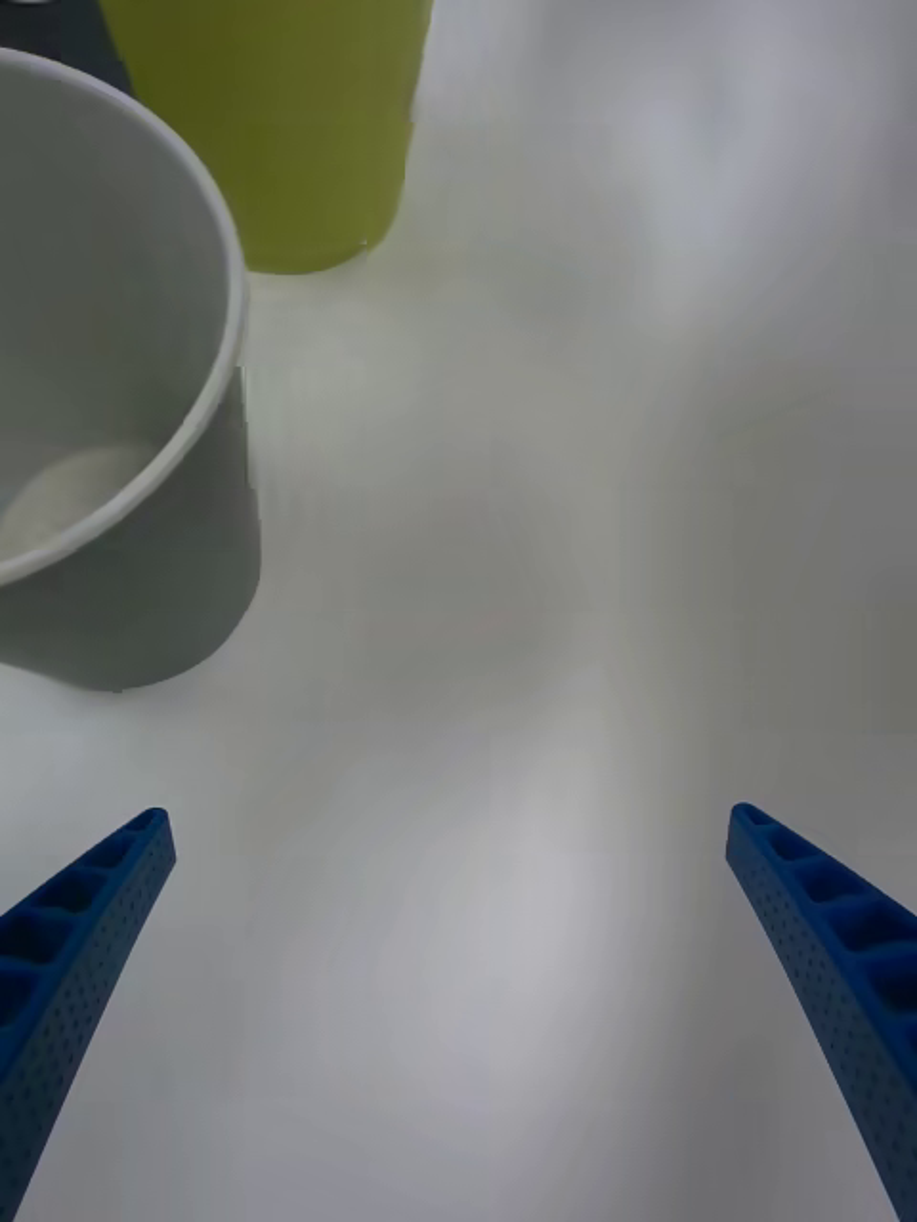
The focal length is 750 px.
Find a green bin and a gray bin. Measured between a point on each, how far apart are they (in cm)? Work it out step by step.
Green bin: at (266, 113), depth ≈ 40.3 cm
Gray bin: at (115, 380), depth ≈ 43.3 cm
Gap across the image ≈ 16.6 cm
Depth gap = 43.3 − 40.3 = 3.0 cm
Distance = √(gap across the image² + depth gap²) = √(16.6² + 3.0²) = 16.9 cm
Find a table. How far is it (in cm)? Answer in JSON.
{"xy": [612, 573], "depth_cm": 48.4}
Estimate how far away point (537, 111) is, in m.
0.602
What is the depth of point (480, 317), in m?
0.535
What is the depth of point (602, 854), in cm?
42.8
